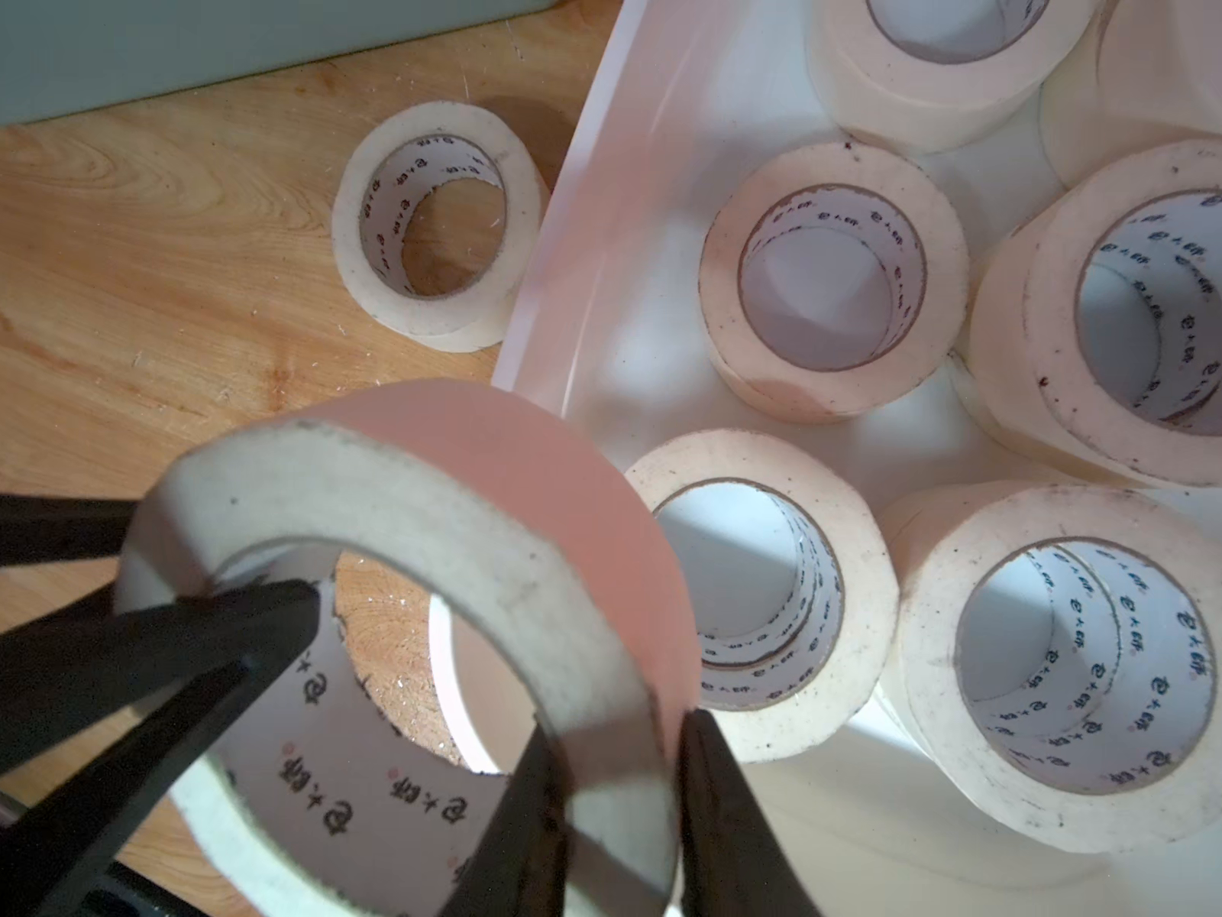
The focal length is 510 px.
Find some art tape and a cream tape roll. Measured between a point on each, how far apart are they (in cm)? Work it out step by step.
Art tape: at (1168, 351), depth ≈ 23.4 cm
Cream tape roll: at (1081, 679), depth ≈ 21.9 cm
Offset across the image ≈ 14.3 cm
Depth offset = 23.4 − 21.9 = 1.5 cm
Straight-line distance = √(offset across the image² + depth offset²) = √(14.3² + 1.5²) = 14.4 cm
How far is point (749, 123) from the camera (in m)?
0.272
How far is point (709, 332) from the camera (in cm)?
23.3
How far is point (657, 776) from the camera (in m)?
0.075
